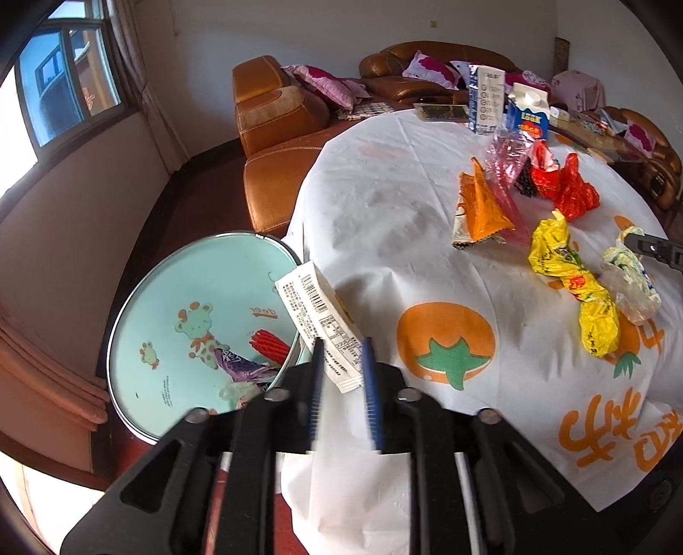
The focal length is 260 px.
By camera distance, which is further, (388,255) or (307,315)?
(388,255)

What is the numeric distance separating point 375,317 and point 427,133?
34.4cm

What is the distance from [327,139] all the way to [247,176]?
357 millimetres

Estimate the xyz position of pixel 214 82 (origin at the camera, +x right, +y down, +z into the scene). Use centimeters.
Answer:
(-117.7, -182.9, 170.1)

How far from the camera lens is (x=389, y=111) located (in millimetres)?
1188

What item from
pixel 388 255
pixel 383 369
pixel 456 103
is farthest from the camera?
pixel 456 103

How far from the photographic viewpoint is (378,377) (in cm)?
8.8

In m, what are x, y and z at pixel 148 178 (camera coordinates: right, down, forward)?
(-1.519, -0.802, 1.544)

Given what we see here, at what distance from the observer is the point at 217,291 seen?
31.0 centimetres

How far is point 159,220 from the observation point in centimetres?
159.7

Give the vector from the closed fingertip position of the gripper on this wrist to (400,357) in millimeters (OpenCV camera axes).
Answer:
(37, 14, 28)

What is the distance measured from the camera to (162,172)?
5.877 feet

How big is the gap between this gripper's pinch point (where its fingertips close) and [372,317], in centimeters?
4.3

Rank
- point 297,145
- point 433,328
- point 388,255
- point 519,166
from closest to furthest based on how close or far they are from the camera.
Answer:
point 433,328
point 388,255
point 519,166
point 297,145

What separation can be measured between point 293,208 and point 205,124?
2078mm

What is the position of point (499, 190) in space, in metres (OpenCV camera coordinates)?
(0.140, -0.081, 0.195)

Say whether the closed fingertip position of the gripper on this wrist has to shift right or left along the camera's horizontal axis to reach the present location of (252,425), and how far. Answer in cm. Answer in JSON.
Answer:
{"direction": "left", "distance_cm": 2.4}

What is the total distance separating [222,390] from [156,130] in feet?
7.841

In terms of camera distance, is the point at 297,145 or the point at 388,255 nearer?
the point at 388,255

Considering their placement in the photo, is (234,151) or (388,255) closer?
(388,255)

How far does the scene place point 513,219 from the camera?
175 mm

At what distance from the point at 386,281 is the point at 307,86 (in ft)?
4.904

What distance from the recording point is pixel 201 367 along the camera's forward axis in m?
0.324

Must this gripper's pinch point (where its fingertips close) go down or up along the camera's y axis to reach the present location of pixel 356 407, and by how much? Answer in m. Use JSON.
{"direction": "down", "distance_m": 0.046}

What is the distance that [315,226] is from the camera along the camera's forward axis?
225mm

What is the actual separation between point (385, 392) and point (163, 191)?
237.5 cm

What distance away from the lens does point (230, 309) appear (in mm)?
336
